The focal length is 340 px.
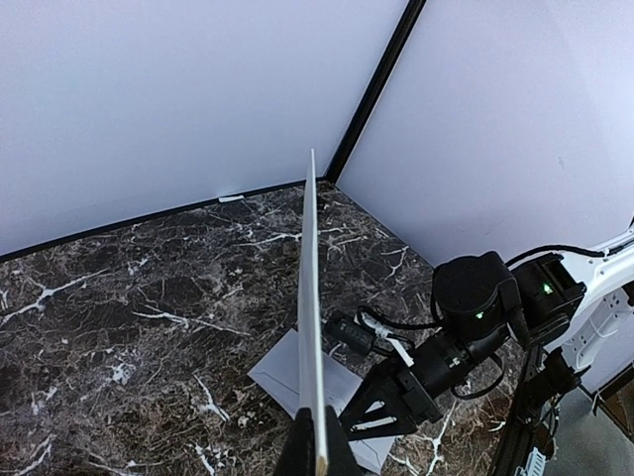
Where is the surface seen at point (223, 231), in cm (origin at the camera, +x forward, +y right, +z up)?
(61.6, -15.8, 1.5)

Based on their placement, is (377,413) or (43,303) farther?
(43,303)

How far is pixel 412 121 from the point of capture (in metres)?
0.825

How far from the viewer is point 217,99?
0.550 meters

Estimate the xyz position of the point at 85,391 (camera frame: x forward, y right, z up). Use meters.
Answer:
(0.307, -0.257, -0.174)

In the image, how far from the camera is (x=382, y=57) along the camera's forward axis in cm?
80.1

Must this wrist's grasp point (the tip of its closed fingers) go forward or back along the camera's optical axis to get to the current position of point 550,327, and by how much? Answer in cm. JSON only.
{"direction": "forward", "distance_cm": 17.1}

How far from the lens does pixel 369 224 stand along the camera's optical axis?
0.846 m

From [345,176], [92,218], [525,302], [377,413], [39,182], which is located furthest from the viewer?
[345,176]

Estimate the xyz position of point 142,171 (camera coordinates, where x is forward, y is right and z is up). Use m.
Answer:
(0.526, -0.284, 0.117)

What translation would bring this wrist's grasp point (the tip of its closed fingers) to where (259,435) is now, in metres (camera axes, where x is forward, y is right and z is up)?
(0.264, -0.062, -0.179)

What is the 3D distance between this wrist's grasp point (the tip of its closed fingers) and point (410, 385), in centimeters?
22.1

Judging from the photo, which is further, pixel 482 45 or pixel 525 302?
pixel 482 45

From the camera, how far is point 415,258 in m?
0.808

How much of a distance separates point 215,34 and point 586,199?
815mm

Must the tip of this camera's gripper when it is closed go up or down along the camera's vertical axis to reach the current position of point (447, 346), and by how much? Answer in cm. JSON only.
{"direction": "down", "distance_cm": 5.0}

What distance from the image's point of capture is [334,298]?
0.591 metres

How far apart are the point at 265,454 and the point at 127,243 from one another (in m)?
0.523

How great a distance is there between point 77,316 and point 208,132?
1.269 feet

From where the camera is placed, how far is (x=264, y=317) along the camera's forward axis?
19.80 inches

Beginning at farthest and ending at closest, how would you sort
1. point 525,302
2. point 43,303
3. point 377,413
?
1. point 43,303
2. point 377,413
3. point 525,302

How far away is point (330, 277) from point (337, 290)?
0.033 meters

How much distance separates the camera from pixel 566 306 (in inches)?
10.33

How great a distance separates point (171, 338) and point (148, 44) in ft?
1.338

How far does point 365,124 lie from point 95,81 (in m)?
0.717

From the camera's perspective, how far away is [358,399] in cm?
32.0

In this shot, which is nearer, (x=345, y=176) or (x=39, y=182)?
(x=39, y=182)
